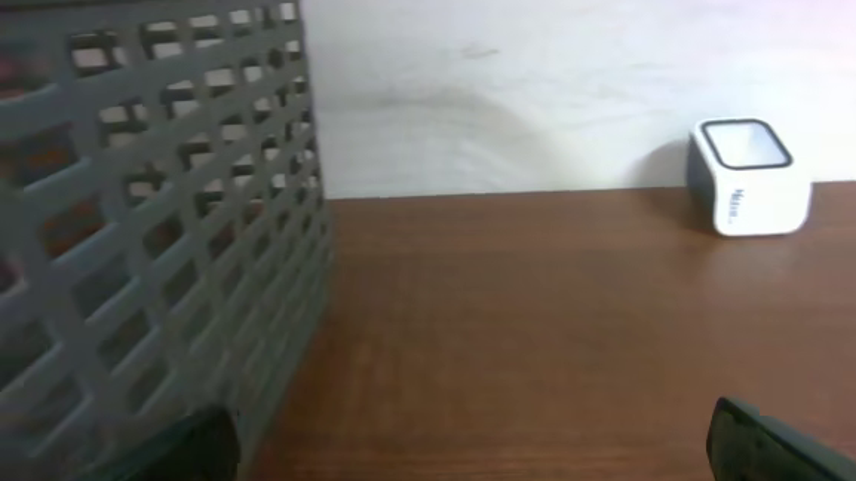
(1) Does the scanner at pixel (x=749, y=177) measure less than 6.2cm from side to side? True or false?
Solution: False.
